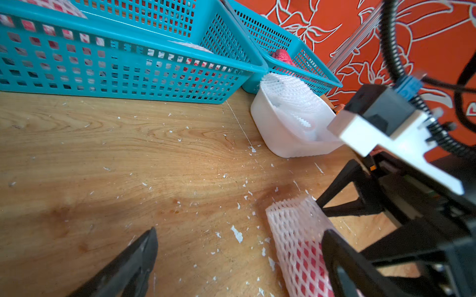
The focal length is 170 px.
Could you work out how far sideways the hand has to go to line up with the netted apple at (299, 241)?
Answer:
66 mm right
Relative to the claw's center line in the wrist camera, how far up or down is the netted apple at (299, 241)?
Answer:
91 mm down
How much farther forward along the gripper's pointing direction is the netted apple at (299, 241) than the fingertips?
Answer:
60 mm
